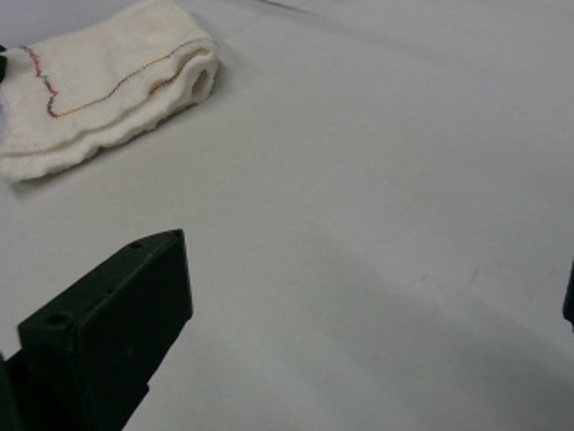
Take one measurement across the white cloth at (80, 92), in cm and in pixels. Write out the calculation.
True size ≈ 13.9 cm
Opposite edges: (7, 120), (215, 44)
Apparent size = √((215 - 7)² + (120 - 44)²) = 221 px
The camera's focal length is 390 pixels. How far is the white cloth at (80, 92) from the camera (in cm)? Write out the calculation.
Depth = focal length × true size / apparent size = 390 × 13.9 / 221 = 24.5 cm
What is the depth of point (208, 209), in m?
0.182
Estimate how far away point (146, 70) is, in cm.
23.8
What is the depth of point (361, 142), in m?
0.187
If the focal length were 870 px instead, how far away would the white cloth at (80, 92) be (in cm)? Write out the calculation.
Depth = focal length × true size / apparent size = 870 × 13.9 / 221 = 54.7 cm
